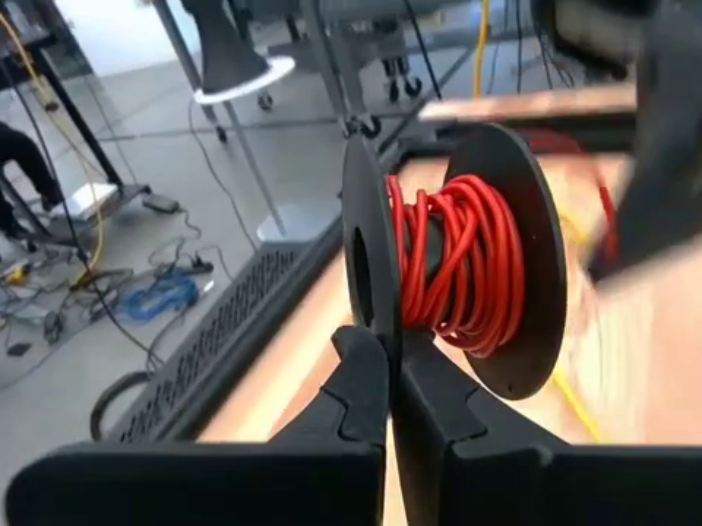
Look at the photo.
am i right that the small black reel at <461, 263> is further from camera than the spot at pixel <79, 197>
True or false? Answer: False
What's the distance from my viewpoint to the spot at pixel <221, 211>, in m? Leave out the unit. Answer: 2.39
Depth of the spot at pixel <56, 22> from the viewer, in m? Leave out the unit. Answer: 2.05
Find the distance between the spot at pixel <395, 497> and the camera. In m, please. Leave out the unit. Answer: 0.27
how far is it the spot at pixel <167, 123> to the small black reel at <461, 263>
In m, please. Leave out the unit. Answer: 4.27
